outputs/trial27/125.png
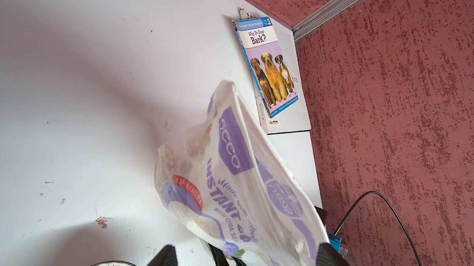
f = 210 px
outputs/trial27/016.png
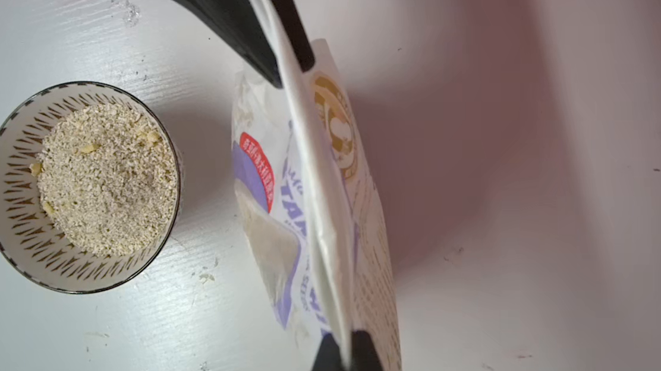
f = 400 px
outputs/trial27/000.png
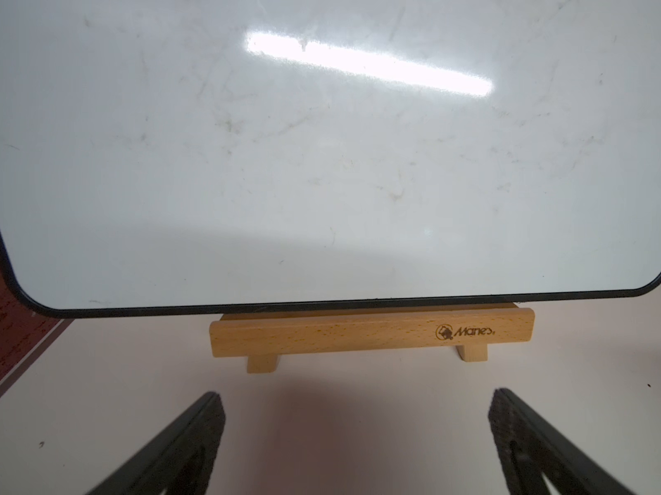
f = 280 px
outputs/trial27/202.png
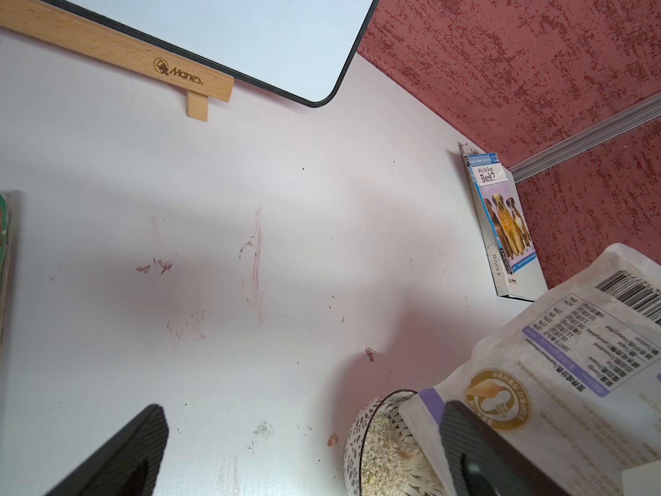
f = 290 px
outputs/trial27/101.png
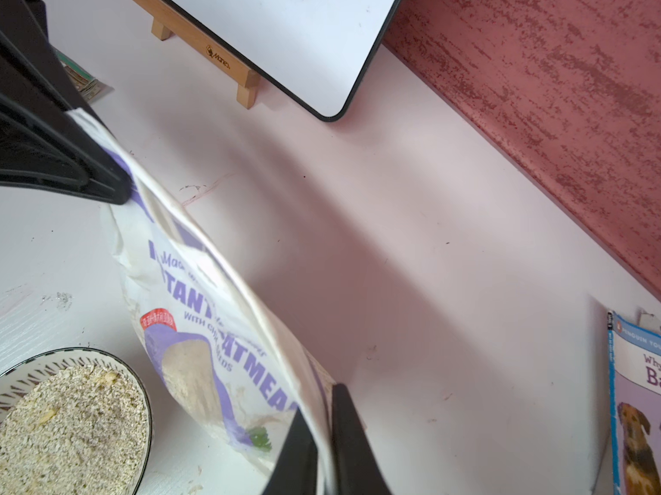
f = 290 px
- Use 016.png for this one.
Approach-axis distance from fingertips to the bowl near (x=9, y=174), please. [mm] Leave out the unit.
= 138
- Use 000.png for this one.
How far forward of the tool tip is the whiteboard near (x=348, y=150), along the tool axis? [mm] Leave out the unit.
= 96
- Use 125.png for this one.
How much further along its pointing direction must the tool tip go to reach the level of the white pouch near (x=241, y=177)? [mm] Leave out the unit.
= 32
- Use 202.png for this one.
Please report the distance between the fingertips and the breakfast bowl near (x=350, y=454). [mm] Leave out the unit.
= 174
